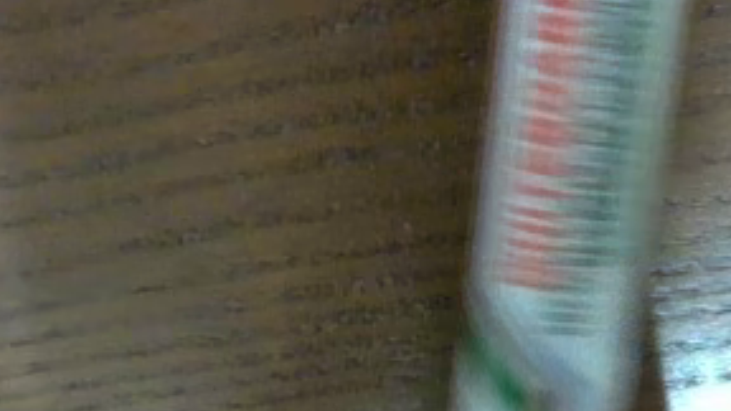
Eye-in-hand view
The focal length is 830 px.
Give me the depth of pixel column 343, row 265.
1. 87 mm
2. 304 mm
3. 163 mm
1.
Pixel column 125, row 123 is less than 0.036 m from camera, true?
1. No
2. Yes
1.
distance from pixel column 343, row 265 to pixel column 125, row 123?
26 mm.
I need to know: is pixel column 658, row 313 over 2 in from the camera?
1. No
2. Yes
2.
